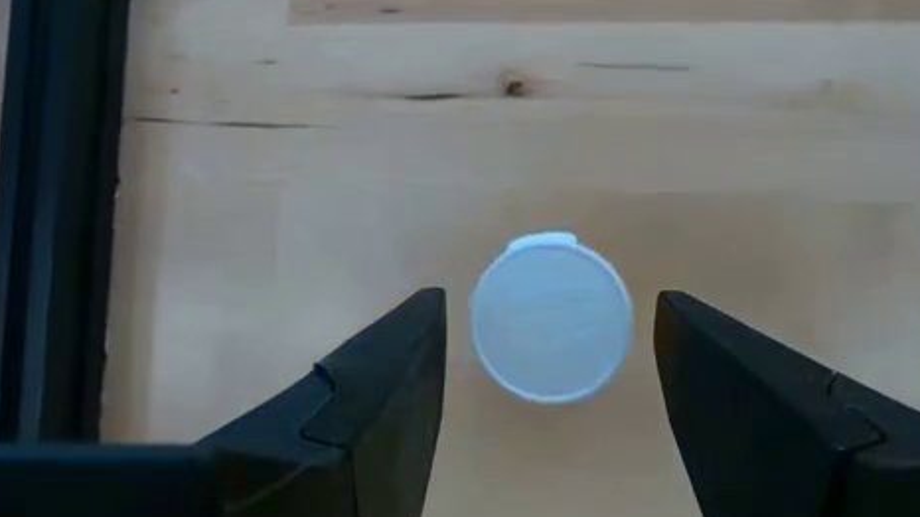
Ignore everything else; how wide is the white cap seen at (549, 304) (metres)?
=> Roughly 0.027 m.
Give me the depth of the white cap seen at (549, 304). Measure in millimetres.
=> Roughly 107 mm from the viewpoint.
